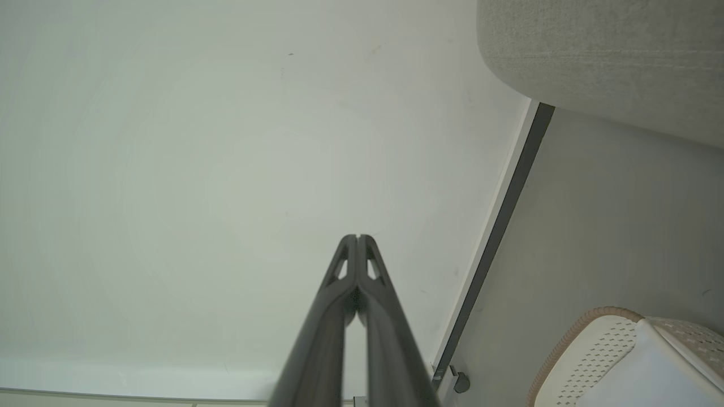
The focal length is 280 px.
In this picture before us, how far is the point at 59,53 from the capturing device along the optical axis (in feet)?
1.633

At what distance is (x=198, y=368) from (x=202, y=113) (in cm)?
92.5

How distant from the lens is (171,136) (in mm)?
599

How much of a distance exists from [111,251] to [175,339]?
371 mm

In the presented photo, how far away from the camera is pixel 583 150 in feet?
1.797

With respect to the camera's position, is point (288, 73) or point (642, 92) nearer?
point (642, 92)

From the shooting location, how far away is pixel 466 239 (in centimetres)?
79.5

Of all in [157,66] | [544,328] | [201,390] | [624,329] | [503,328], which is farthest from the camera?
[201,390]

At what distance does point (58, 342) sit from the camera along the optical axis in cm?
90.0

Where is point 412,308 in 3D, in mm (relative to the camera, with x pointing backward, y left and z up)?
(-922, -174, -278)

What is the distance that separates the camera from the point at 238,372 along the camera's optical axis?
1.042 meters

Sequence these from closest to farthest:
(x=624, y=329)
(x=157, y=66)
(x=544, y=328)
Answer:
(x=624, y=329) < (x=157, y=66) < (x=544, y=328)

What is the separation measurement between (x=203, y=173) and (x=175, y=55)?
24.4 cm

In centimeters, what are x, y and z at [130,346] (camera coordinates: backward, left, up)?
(-93.0, 79.1, -42.3)

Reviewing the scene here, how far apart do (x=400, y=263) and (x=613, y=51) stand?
2.269 ft

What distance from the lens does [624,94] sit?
19.0 centimetres

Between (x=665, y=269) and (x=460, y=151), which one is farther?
(x=460, y=151)

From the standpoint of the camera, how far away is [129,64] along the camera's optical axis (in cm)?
52.2

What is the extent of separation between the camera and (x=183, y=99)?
56.4 cm

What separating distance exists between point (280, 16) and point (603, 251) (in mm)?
743

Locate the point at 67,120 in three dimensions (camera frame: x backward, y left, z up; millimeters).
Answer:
(-561, 625, 223)

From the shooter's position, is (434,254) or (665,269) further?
(434,254)

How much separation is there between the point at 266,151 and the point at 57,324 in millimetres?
947
